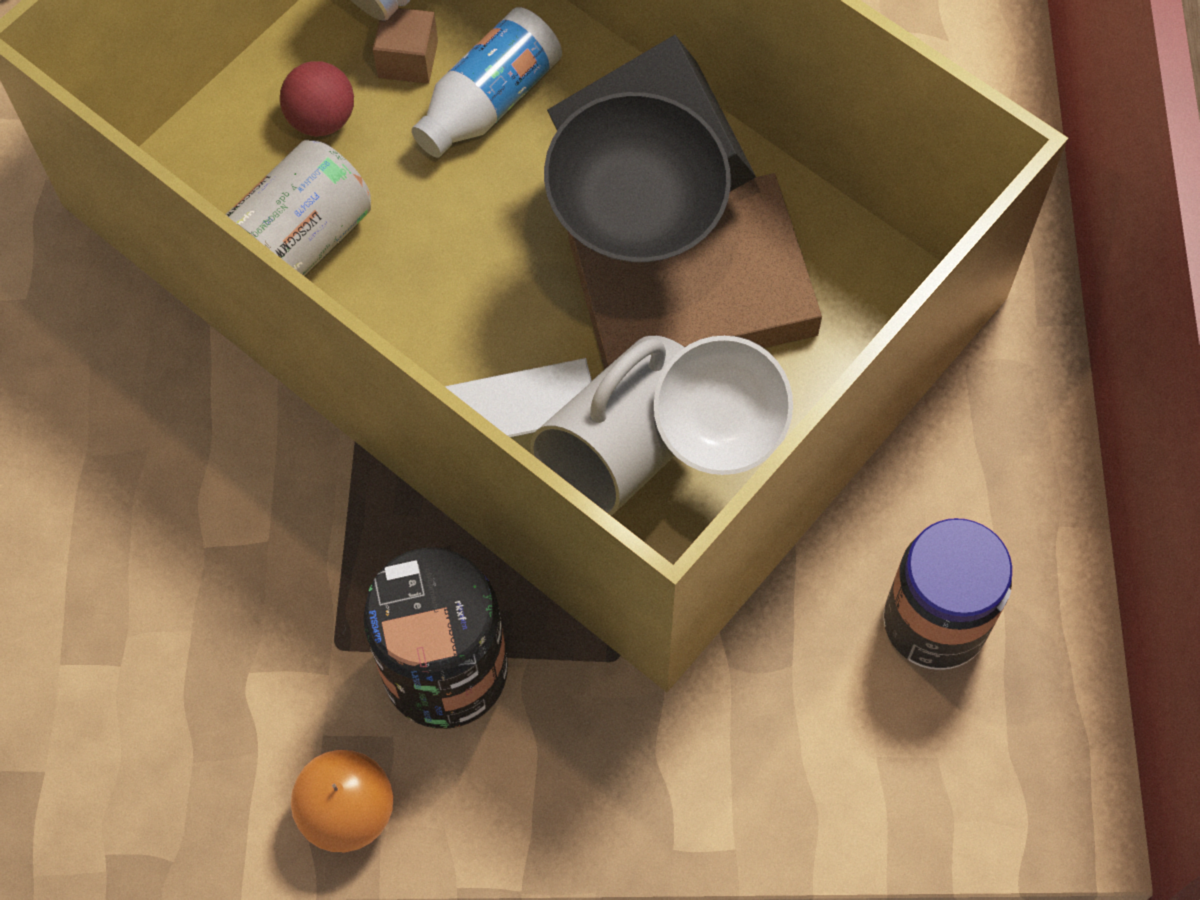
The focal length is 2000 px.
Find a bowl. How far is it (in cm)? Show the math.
Pixel: (637, 177)
Opposite edges: (544, 177), (729, 177)
Apparent size = 729 - 544 = 185 px
Physical size ≈ 12.7 cm
Depth = focal length * physical size / apparent size = 2000 * 12.7 / 185 = 137.3 cm
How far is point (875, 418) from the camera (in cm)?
136.6
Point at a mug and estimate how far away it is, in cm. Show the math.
Pixel: (611, 428)
Opposite edges: (591, 383), (666, 462)
Apparent size = sqrt((666 - 591)^2 + (462 - 383)^2) = 109 px
Physical size ≈ 7.3 cm
Depth = focal length * physical size / apparent size = 2000 * 7.3 / 109 = 133.9 cm
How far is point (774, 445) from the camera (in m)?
1.329
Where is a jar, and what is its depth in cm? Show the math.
Pixel: (948, 593)
Opposite edges: (898, 568), (997, 618)
Apparent size = sqrt((997 - 898)^2 + (618 - 568)^2) = 111 px
Physical size ≈ 7.1 cm
Depth = focal length * physical size / apparent size = 2000 * 7.1 / 111 = 127.9 cm
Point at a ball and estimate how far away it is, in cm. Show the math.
Pixel: (316, 98)
Opposite edges: (317, 61), (317, 135)
Apparent size = 135 - 61 = 74 px
Physical size ≈ 5.5 cm
Depth = focal length * physical size / apparent size = 2000 * 5.5 / 74 = 148.6 cm
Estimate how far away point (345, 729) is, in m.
1.368
